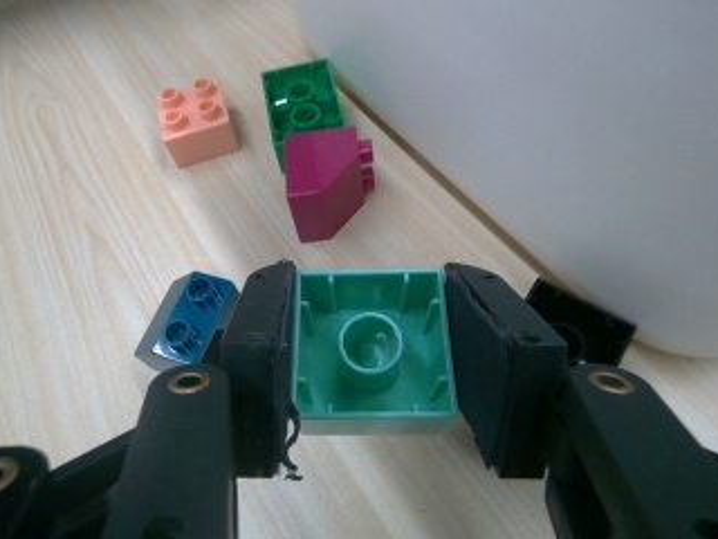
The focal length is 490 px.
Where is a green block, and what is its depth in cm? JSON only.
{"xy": [396, 353], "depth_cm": 9.3}
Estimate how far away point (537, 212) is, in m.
0.159
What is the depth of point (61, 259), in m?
0.215
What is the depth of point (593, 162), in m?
0.125
